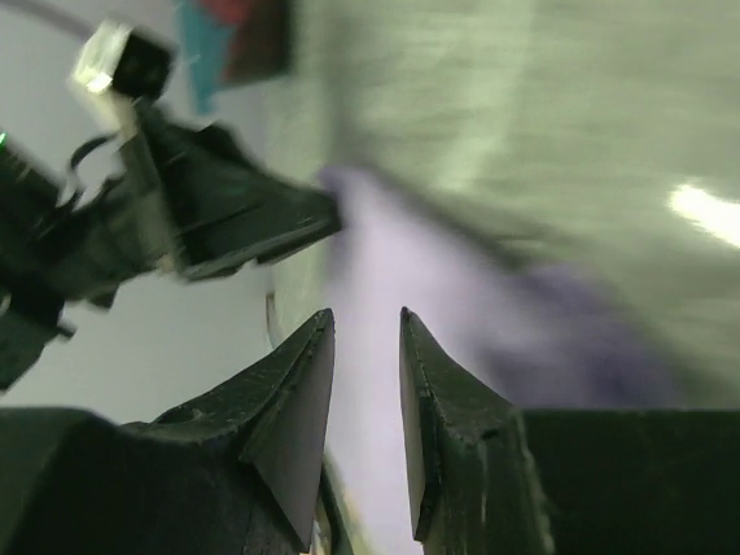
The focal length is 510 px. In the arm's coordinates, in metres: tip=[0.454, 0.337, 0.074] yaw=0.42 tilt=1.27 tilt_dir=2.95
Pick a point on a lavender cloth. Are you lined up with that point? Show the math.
Lavender cloth: pixel (533, 332)
Going straight down, the gripper lands at: (530, 297)
Error right in the picture ≈ 0.002 m
Error up in the picture ≈ -0.012 m
Picture right, in the arm's axes = (cos(yaw), sin(yaw)) = (cos(0.42), sin(0.42)) = (0.913, 0.408)
Picture up, in the arm's axes = (-sin(yaw), cos(yaw)) = (-0.408, 0.913)
Move = error right × picture right + error up × picture up = 0.002 × (0.913, 0.408) + (-0.012) × (-0.408, 0.913) = (0.007, -0.010) m
New position = tip + move = (0.454, 0.337) + (0.007, -0.010) = (0.461, 0.327) m
Length of the move = √(0.007² + (-0.010)²) = 0.012 m
Lined up (within 0.02 m)? 0.012 < 0.02, so yes
